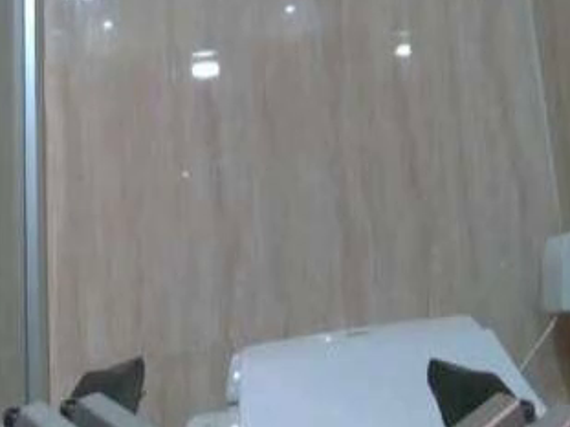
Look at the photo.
### Estimate the distance from the camera to the spot at (x=54, y=11). [m]
I'd estimate 1.32 meters.

### Less than 2 meters from the camera: is that where the spot at (x=539, y=295) is?
yep

### Distance of the spot at (x=369, y=127) from the lens (m)?
Its depth is about 1.34 meters.

### The spot at (x=539, y=295) from the spot at (x=369, y=127), distance (m)?
Estimated: 0.45 meters.

### Range to the spot at (x=393, y=154) (m)?
Approximately 1.33 meters.

### camera to the spot at (x=457, y=140) distance pls
[m]
Somewhere near 1.34 meters.

